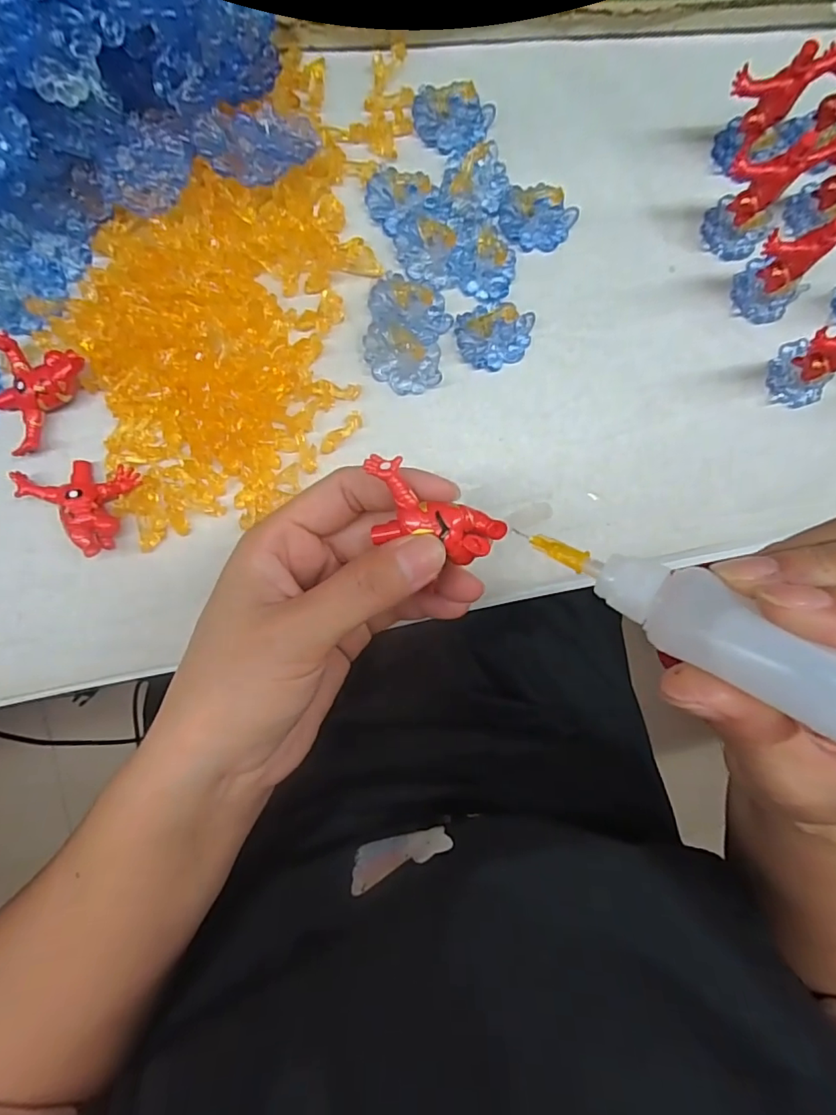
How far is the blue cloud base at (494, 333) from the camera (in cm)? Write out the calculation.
Edges: (454, 336), (531, 336)
Real span ~ 3.6 cm
Span in pixels = 531 - 454 = 77 px
Focal length ~ 510 px
Depth = focal length * real span / span in pixels = 510 * 3.6 / 77 = 23.8 cm
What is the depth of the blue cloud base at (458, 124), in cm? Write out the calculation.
Edges: (411, 116), (495, 116)
Real span ~ 3.9 cm
Span in pixels = 495 - 411 = 84 px
Depth = focal length * real span / span in pixels = 510 * 3.9 / 84 = 23.7 cm
